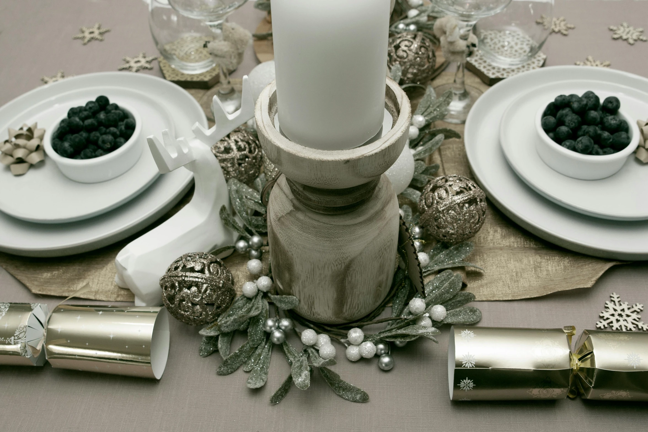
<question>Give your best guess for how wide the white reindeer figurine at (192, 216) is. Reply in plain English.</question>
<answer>The white reindeer figurine at (192, 216) has a width of 0.100 m.</answer>
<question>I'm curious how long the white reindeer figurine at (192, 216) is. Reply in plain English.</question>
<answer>The longest measurement of the white reindeer figurine at (192, 216) is around 0.195 m.</answer>
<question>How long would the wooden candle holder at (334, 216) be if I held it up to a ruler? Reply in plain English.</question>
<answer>Tip to tip, the wooden candle holder at (334, 216) measures about 0.173 m.</answer>
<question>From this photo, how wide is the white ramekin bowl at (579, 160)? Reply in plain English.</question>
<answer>The white ramekin bowl at (579, 160) is approximately 0.077 m in width.</answer>
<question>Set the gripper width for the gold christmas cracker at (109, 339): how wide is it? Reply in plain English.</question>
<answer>A gripper closing on the gold christmas cracker at (109, 339) needs an opening of about 0.048 m.</answer>
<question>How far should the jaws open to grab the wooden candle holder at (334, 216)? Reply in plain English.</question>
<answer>Edge to edge, the wooden candle holder at (334, 216) spans 0.090 m.</answer>
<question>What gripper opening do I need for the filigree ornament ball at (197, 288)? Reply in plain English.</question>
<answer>The estimated width of the filigree ornament ball at (197, 288) is 0.053 m.</answer>
